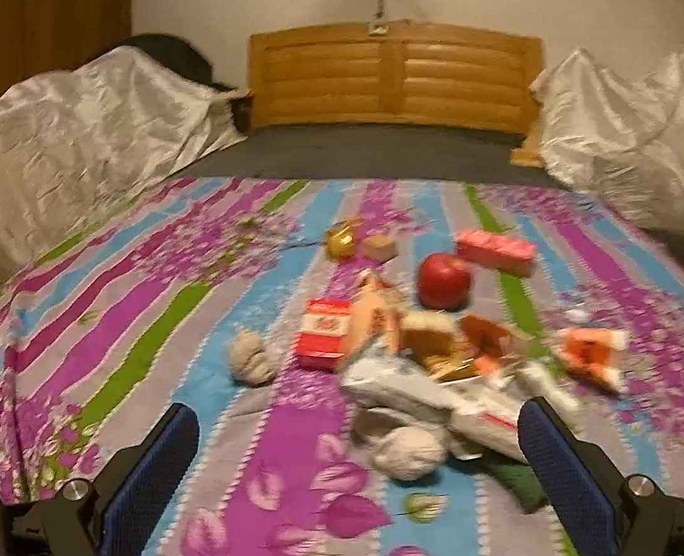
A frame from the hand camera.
1. Could you tell me how far apart pixel (358, 83) and pixel (211, 255) really are? I need it in centimeters. Tell me briefly.
About 146.4 centimeters.
2. Could you tell me how far apart pixel (682, 336) and pixel (161, 299) really are? I need it in centimeters. Tell me briefly.
About 76.0 centimeters.
3. Could you tell me how far apart pixel (463, 413) and pixel (394, 314) really are? I need it in centimeters. Tell me briefly.
About 13.9 centimeters.
4. What's the camera's distance to pixel (477, 458)? I need it in centimeters. Answer in a sentence.
I'd estimate 28.3 centimeters.
5. How much farther from the viewer is pixel (211, 255) than pixel (394, 314)? I need it in centimeters. Tell me briefly.
Close to 27.0 centimeters.
6. How far away does pixel (463, 413) sit from the point where this was shot? I need it in centimeters. Tell me briefly.
About 26.9 centimeters.
7. What depth does the camera see pixel (682, 336) at? I need it in centimeters. Answer in a sentence.
The camera is 37.9 centimeters from pixel (682, 336).
8. Please compare pixel (161, 299) and pixel (358, 83) and say which is nearer to the camera. Answer in a sentence.
Pixel (161, 299) sits closer.
